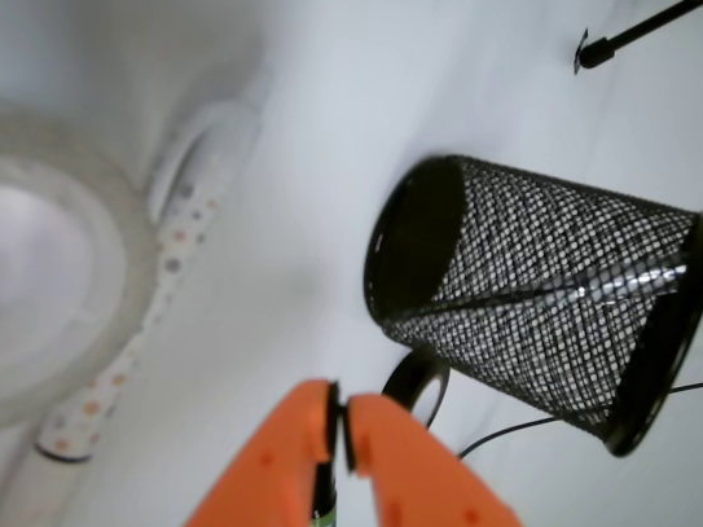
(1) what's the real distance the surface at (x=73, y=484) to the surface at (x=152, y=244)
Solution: 0.054 m
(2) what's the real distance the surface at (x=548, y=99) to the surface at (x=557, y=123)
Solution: 0.045 m
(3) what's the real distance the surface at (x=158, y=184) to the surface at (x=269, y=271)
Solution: 0.044 m
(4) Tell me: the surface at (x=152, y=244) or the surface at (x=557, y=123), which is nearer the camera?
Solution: the surface at (x=152, y=244)
